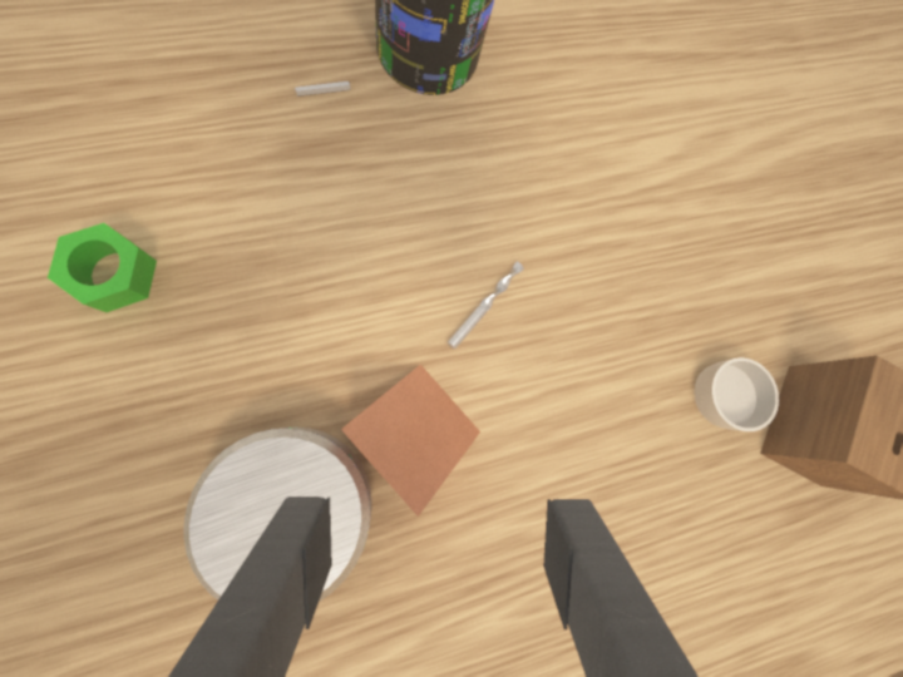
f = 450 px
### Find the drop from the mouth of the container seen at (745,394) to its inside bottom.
~0.014 meters.

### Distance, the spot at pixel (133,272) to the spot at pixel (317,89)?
~0.154 meters.

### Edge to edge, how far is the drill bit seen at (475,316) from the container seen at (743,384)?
~0.132 meters.

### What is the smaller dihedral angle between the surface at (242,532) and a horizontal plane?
~0 deg.

